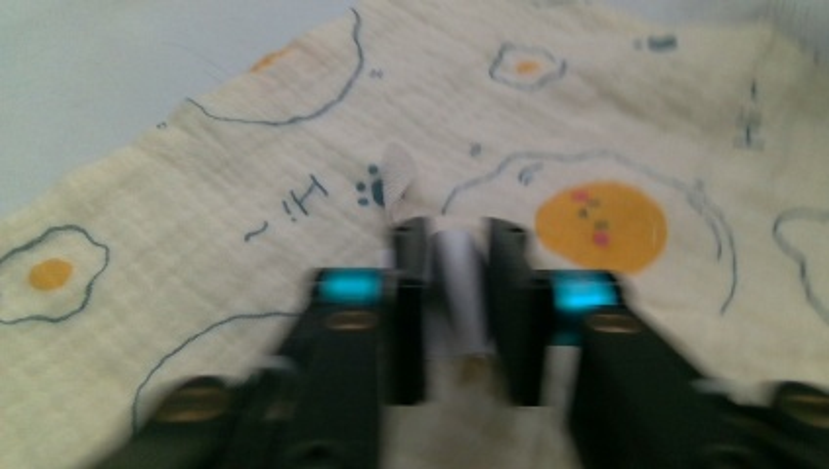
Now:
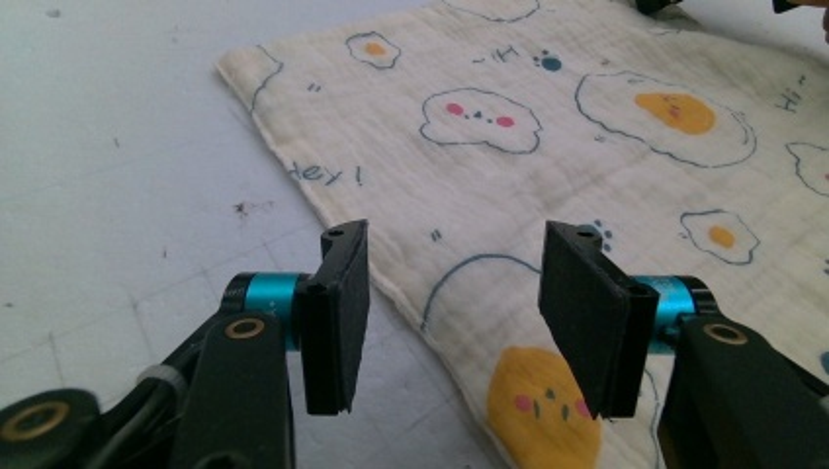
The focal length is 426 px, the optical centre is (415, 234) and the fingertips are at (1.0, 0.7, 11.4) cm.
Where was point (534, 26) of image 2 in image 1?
[352, 117]
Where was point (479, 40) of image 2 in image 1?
[262, 174]
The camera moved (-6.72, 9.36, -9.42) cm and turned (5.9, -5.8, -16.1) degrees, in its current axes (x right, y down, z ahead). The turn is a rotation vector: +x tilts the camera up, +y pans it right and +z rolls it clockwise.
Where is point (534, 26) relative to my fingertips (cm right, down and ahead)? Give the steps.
Match in image 1: (352, 117)
Lens distortion: small
Without the rotation = (352, 117) rotated by (-5.9, 5.8, 16.1) degrees = (424, 157)
Parallax in y = 157 - 26 = 131 px
Pixels from centre = 157 - 234 = -77 px
Depth = (focal length * move down - pixels from centre * move ahead) / parallax = (426 * 9.36 - (-77) * (-9.42)) / 131 = (3987.36 - 725.34) / 131 = 3262.02 / 131 = 24.9 cm
Right of the camera = (x - centre x) * depth / focal length = (534 - 415) * 24.9 / 426 = 7.0 cm
Down from the camera = (y - centre y) * depth / focal length = (26 - 234) * 24.9 / 426 = -12.2 cm
Offset = (right, down, depth) - fingertips = (7.0, -12.2, 24.9) - (1.0, 0.7, 11.4) = (6.0, -12.9, 13.5) cm
Would closing now pinch that exact spot? no
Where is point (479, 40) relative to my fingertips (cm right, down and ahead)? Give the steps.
Match in image 1: (262, 174)
Lens distortion: small
Without the rotation = (262, 174) rotated by (-5.9, 5.8, 16.1) degrees = (326, 186)
Parallax in x = 326 - 479 = -153 px
Pixels from centre = 326 - 415 = -89 px
Depth = (focal length * move right - pixels from centre * move ahead) / parallax = (426 * (-6.72) - (-89) * (-9.42)) / (-153) = (-2862.72 - 838.38) / (-153) = -3701.1 / (-153) = 24.2 cm
Right of the camera = (x - centre x) * depth / focal length = (479 - 415) * 24.2 / 426 = 3.6 cm
Down from the camera = (y - centre y) * depth / focal length = (40 - 234) * 24.2 / 426 = -11.0 cm
Offset = (right, down, depth) - fingertips = (3.6, -11.0, 24.2) - (1.0, 0.7, 11.4) = (2.6, -11.7, 12.8) cm
Would closing now pinch that exact spot? no
